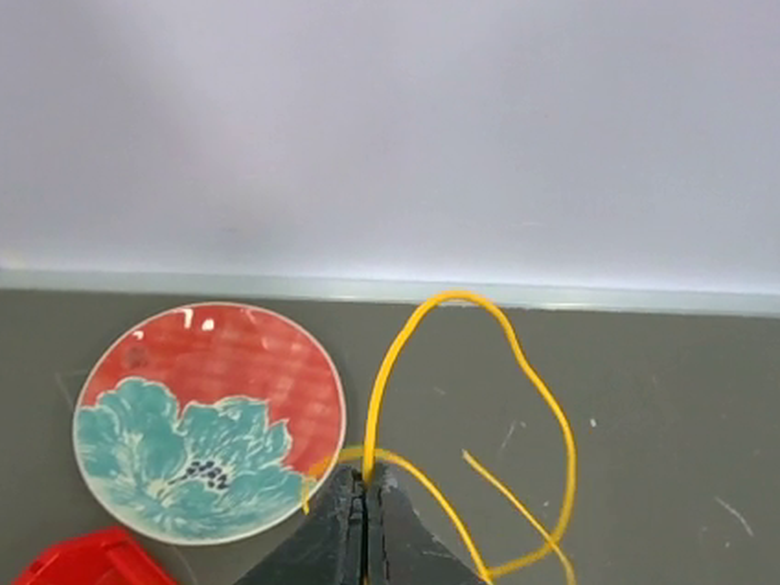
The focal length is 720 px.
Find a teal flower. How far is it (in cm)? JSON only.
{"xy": [199, 473], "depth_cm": 58.0}
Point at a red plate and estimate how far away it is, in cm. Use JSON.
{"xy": [208, 416], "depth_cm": 60.6}
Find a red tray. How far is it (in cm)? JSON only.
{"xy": [92, 569], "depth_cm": 50.8}
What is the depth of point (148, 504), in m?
0.560
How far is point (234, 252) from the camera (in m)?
0.668
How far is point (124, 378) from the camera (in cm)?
61.0
